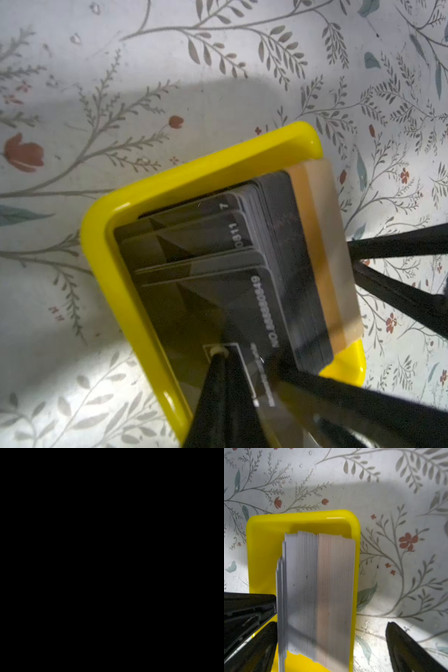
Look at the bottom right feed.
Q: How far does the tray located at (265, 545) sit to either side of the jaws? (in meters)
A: 0.058 meters to the left
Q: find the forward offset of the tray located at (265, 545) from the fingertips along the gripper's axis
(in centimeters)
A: about 4.1 centimeters
